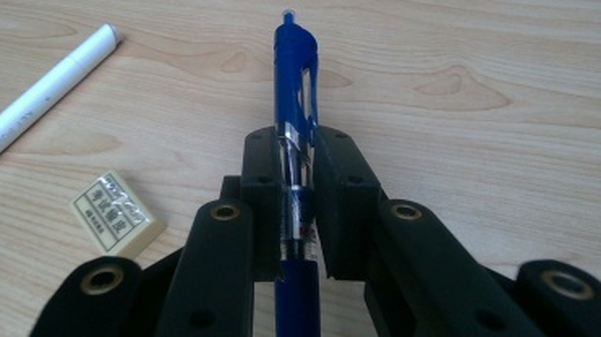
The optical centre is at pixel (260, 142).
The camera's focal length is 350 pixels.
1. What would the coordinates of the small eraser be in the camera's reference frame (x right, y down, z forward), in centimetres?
(-5.4, 2.7, 13.2)
